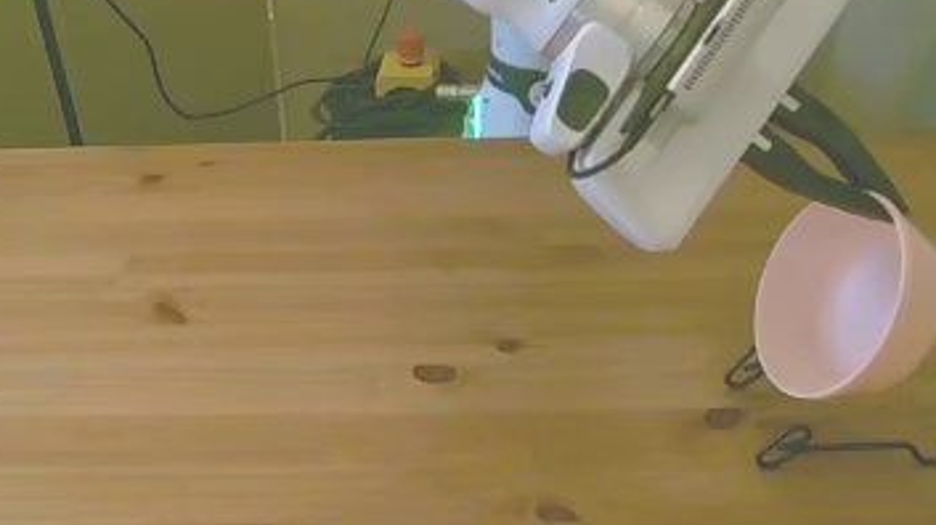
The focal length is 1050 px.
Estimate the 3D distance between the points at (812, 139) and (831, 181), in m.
0.026
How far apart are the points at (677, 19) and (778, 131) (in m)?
0.087
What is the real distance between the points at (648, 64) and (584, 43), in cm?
4.1
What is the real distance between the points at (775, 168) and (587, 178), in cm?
10.9
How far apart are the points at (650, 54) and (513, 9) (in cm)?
7.9
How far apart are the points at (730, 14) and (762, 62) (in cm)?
3.2
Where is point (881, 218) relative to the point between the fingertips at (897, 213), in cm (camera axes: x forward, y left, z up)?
-1.1, 1.4, -0.3
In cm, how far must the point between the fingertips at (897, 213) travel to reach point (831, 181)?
4.8
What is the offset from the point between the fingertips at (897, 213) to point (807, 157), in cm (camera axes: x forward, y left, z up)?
-1.1, 5.6, 3.1
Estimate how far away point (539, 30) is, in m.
0.579
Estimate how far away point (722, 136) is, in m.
0.583
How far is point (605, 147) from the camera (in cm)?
57.4
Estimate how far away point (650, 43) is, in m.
0.560
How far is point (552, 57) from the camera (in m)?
0.588
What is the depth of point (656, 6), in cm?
55.7
